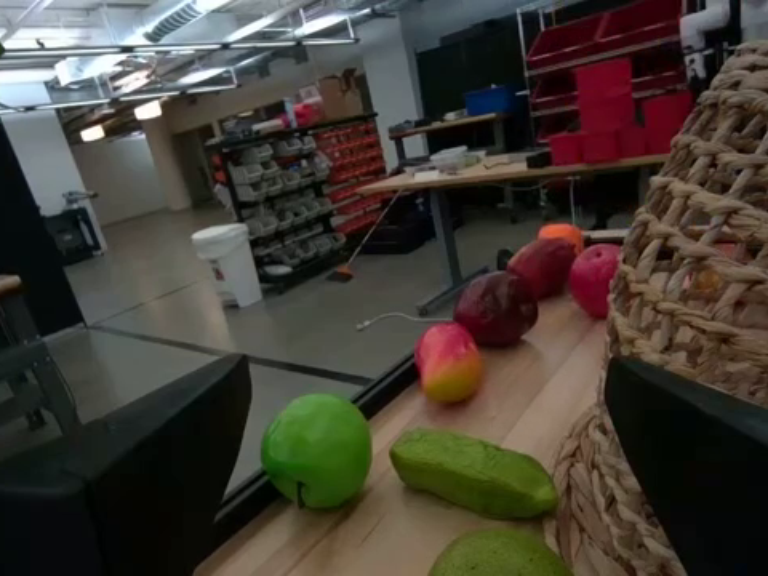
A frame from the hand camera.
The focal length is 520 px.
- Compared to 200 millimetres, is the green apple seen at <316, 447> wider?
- no
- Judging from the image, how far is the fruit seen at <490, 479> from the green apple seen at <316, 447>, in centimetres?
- 12.0 centimetres
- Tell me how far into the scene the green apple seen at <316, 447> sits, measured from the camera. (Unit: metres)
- 0.359 metres
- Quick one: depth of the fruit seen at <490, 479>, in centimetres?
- 32.6 centimetres
